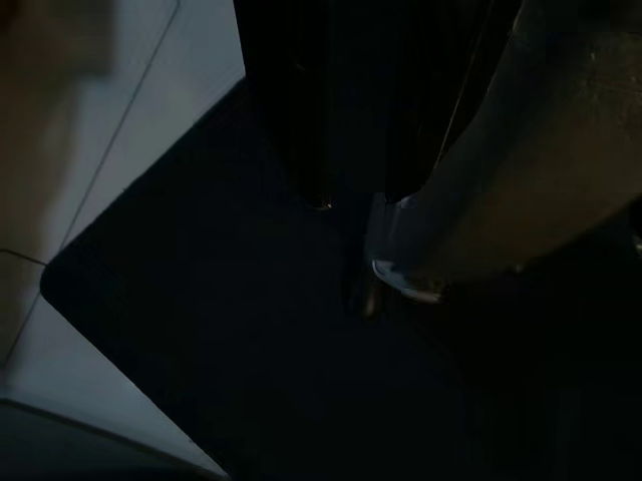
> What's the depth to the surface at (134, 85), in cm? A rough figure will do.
Depth: 62 centimeters.
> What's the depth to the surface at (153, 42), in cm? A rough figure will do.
Depth: 63 centimeters.
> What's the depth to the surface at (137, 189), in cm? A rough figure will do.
Depth: 60 centimeters.
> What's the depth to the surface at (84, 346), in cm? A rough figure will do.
Depth: 56 centimeters.
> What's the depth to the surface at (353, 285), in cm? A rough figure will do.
Depth: 57 centimeters.
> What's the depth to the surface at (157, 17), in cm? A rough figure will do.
Depth: 63 centimeters.
